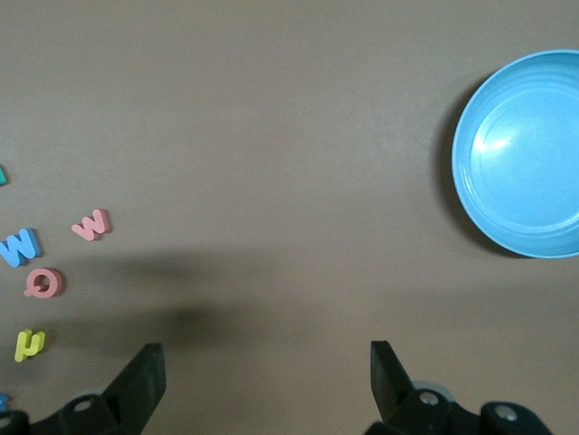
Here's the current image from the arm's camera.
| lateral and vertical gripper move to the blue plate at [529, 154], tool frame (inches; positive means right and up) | (10.0, 4.0) |
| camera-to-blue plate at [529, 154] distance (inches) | 13.9 |
